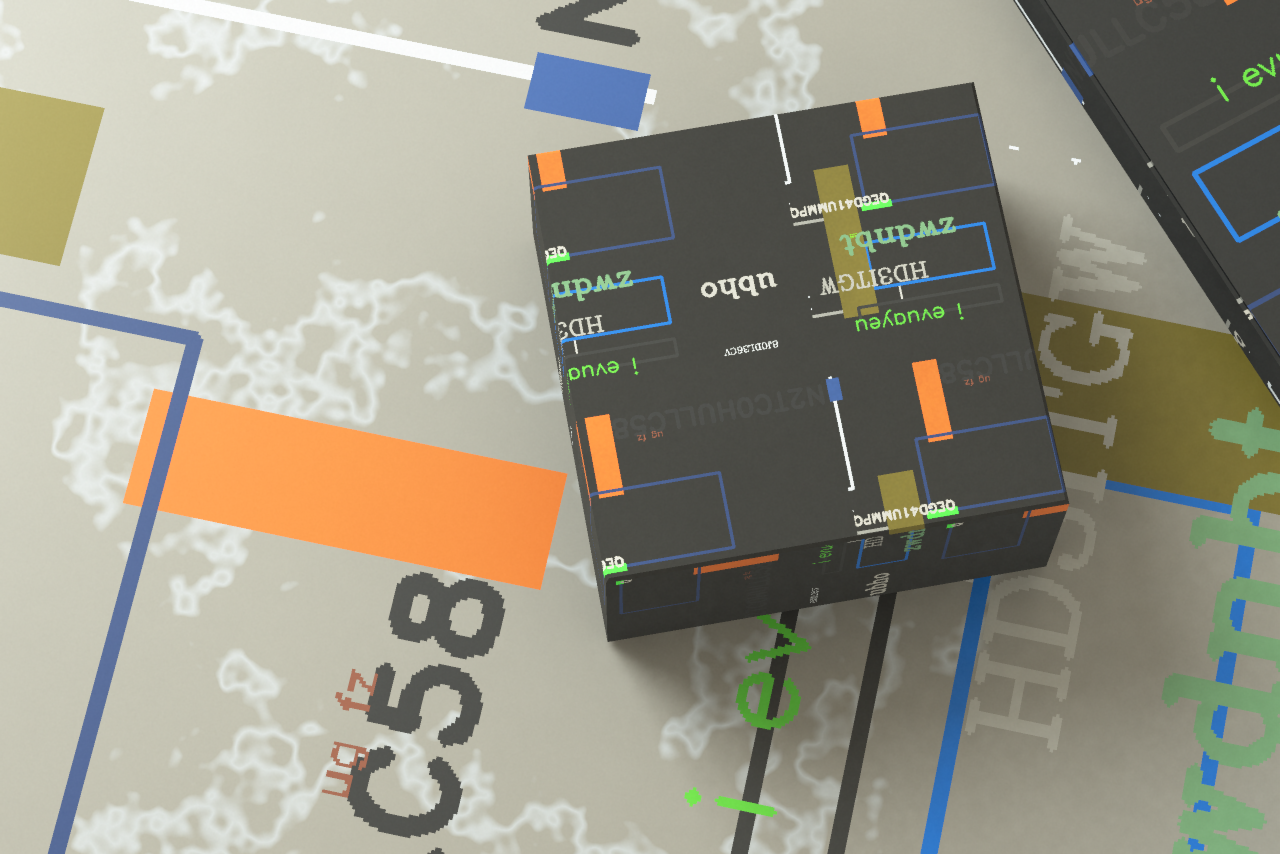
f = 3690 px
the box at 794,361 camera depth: 31.2 in
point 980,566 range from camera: 32.2 in
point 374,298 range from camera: 33.4 in
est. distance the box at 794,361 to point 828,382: 0.3 in
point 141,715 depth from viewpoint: 32.2 in
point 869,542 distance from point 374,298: 5.5 in
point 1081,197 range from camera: 33.7 in
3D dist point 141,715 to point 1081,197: 9.7 in
